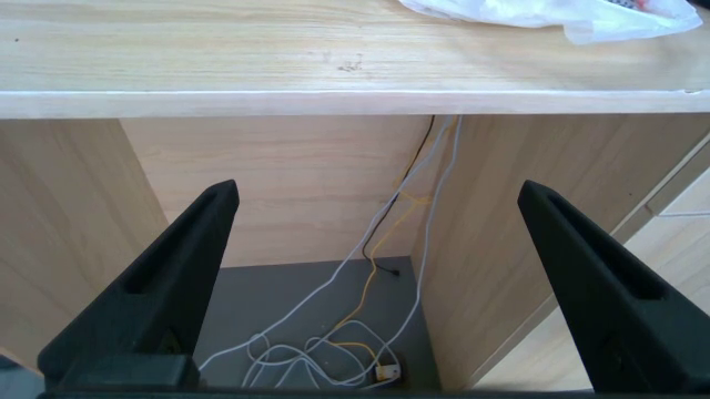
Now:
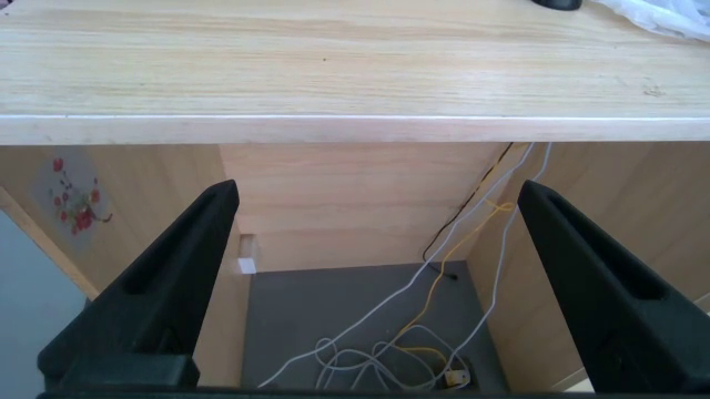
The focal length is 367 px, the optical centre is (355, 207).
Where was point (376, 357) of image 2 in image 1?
[307, 352]
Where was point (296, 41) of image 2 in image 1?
out of view
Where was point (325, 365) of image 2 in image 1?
[255, 360]
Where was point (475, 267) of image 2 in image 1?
[415, 262]
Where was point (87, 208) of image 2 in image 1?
out of view
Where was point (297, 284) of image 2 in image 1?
[237, 279]
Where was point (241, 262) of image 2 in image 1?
hidden
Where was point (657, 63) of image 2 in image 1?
[361, 43]
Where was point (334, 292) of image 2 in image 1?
[273, 287]
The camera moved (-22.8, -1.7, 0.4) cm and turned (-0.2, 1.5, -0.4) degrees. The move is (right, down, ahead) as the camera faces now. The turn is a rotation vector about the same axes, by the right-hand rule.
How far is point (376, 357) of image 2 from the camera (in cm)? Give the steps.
In image 1: (307, 352)
Lens distortion: small
With the camera's turn undone = (307, 352) rotated by (0.2, -1.5, 0.4) degrees = (296, 351)
Shift in x = 296 - 376 = -80 px
Pixels from centre = 296 - 355 = -59 px
Depth = (focal length * move right - pixels from centre * move ahead) / shift = (367 * (-22.8) - (-59) * 0.4) / (-80) = (-8367.6 - (-23.6)) / (-80) = -8344 / (-80) = 104.3 cm
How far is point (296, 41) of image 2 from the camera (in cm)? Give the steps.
In image 1: out of view, so can't triangulate
Estimated depth ~ 24.5 cm
